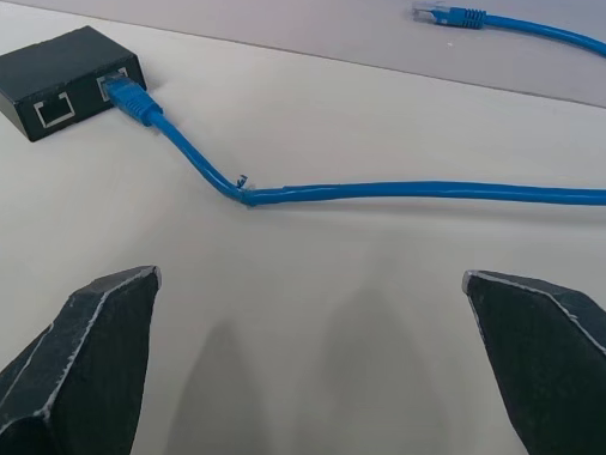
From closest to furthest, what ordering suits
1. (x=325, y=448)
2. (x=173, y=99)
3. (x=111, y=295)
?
(x=111, y=295) < (x=325, y=448) < (x=173, y=99)

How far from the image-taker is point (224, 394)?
11.2cm

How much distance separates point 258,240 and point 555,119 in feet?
0.456

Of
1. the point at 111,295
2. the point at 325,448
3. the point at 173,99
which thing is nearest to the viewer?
the point at 111,295

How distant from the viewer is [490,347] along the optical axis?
0.093 m

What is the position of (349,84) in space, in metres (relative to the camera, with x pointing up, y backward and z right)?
(0.065, -0.217, 0.021)

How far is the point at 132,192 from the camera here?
0.162 metres

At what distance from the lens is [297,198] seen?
6.16 inches

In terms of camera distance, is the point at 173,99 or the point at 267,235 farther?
the point at 173,99

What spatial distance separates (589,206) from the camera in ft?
0.525

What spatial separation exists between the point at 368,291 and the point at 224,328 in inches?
1.61

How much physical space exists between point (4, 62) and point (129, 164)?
81 mm

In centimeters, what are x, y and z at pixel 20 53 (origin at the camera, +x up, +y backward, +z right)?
(7.7, -20.0, -12.4)

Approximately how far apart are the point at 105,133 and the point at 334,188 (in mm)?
98

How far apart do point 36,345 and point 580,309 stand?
80mm

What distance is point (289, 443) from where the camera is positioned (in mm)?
105

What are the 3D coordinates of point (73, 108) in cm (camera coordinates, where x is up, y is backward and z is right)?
(4.9, -18.9, -9.4)

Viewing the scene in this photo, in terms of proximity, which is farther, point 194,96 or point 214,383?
point 194,96

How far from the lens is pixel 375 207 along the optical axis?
0.517 ft

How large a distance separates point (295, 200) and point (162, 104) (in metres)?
0.085

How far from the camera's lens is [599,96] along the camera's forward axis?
21.4cm

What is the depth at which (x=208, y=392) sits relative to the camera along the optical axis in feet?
0.368

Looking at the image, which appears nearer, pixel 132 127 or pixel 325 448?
pixel 325 448
